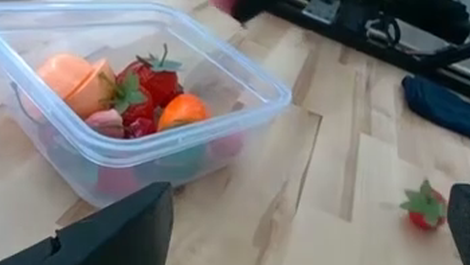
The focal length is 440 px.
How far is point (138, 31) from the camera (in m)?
0.387
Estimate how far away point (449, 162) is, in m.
0.488
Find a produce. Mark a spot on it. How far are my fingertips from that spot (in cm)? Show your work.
Where the fingertips would meet: at (314, 201), depth ≈ 11.0 cm
Produce: at (423, 206), depth ≈ 38.2 cm
Forward = object depth - fingertip depth = 38.2 - 11.0 = 27.2 cm
Right of the fingertips ≈ 12.2 cm
Down from the fingertips ≈ 5.3 cm
Distance = √(forward² + right² + down²) = √(27.2² + 12.2² + 5.3²) = 30.3 cm
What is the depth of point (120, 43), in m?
0.378
